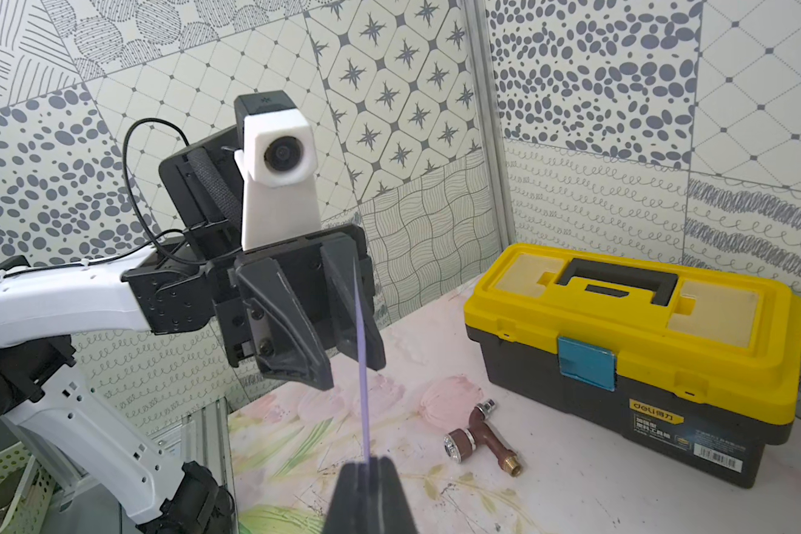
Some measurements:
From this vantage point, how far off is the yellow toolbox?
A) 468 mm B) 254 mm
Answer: A
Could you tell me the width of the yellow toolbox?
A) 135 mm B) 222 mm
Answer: B
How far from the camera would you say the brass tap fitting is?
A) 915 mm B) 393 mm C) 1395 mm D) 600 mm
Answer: D
